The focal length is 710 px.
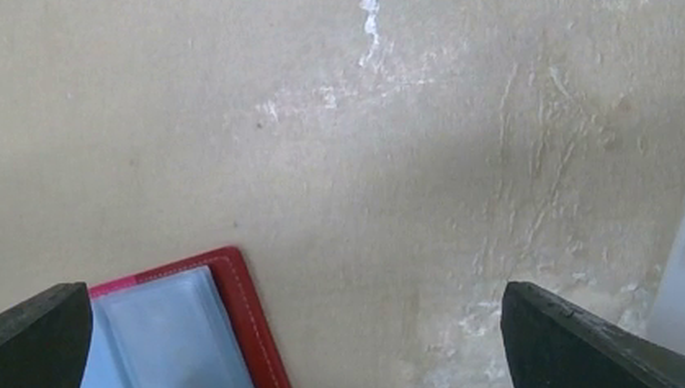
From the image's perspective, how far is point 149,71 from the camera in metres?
0.281

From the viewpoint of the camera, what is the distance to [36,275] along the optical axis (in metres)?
0.343

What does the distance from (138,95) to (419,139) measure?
122mm

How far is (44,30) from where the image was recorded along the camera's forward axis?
303 mm

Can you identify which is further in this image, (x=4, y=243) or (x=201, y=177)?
(x=4, y=243)

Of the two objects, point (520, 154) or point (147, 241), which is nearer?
point (520, 154)

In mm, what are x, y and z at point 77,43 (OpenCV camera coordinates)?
(-113, -64, 295)

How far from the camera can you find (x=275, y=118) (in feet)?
0.848

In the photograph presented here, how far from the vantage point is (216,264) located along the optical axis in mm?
282

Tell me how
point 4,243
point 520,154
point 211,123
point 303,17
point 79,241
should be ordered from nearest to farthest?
point 520,154
point 303,17
point 211,123
point 79,241
point 4,243

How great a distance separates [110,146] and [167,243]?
0.159ft

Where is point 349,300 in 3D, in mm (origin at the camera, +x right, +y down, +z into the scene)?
(2, 39, 262)

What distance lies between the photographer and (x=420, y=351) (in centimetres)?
25.2

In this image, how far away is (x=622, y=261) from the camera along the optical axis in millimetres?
214

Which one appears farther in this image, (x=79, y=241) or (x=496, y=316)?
(x=79, y=241)

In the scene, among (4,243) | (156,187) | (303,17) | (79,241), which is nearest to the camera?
(303,17)

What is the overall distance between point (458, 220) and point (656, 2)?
86 mm

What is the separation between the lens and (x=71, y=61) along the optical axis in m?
0.300

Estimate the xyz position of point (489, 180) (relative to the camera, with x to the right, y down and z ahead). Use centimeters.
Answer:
(4.6, -0.4, 22.7)

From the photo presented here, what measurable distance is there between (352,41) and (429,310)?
0.095 m

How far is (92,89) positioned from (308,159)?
10.8 centimetres

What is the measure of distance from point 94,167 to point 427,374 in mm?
167

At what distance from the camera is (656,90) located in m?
0.199
